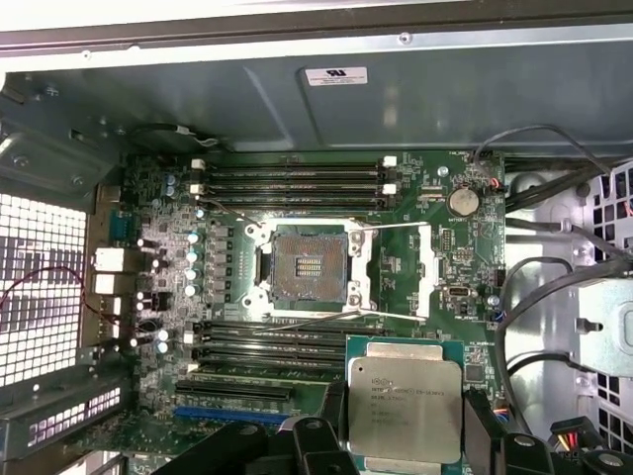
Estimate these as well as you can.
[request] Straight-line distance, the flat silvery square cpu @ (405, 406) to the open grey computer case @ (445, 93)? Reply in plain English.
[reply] 15.3 centimeters
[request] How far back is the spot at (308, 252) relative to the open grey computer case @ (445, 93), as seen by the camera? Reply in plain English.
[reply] 8.9 centimeters.
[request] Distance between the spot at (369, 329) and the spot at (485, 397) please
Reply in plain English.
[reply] Best guess: 14.7 centimeters.
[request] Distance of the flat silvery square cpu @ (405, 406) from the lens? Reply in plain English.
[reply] It's 14.1 centimeters away.
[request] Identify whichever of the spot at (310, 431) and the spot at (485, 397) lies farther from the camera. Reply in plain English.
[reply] The spot at (485, 397) is more distant.
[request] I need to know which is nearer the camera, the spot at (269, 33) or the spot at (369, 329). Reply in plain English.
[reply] The spot at (269, 33) is closer to the camera.
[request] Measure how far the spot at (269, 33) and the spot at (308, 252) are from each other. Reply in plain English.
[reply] My estimate is 16.1 centimeters.
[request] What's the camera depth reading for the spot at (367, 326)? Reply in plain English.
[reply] 28.0 centimeters or so.
